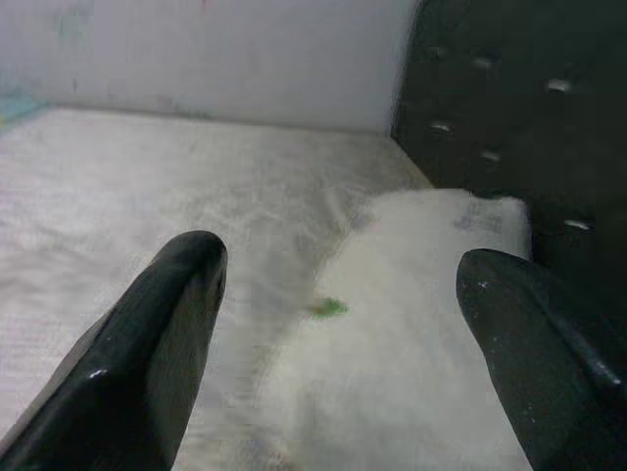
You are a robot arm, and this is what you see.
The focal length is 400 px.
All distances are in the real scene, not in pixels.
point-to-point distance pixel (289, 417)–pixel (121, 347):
40 centimetres.
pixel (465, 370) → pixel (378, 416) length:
10 centimetres.
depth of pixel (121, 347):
6 centimetres.
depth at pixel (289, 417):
42 centimetres.
